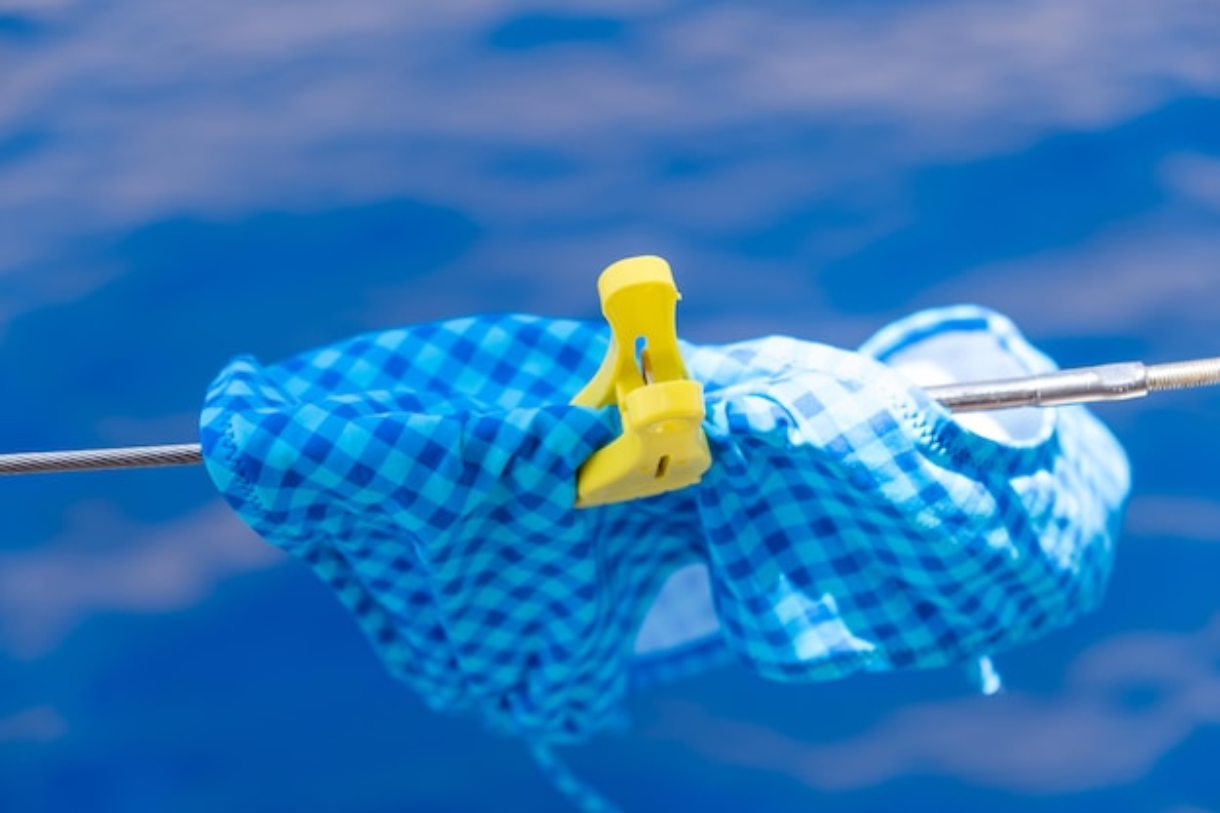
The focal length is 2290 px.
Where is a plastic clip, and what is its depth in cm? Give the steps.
Pixel: (644, 392)
Opposite edges: (642, 258), (644, 496)
Size in pixels = √((644 - 642)² + (496 - 258)²) = 238 px
Real size ≈ 6.7 cm
Depth = focal length · real size / size in pixels = 2290 · 6.7 / 238 = 64.5 cm
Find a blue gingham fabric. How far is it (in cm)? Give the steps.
Pixel: (762, 525)
Opposite edges: (225, 494), (1113, 533)
Size in pixels = √((1113 - 225)² + (533 - 494)²) = 889 px
Real size ≈ 28.3 cm
Depth = focal length · real size / size in pixels = 2290 · 28.3 / 889 = 72.9 cm
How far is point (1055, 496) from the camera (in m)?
0.746
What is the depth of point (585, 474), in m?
0.678
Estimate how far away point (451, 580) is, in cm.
71.9
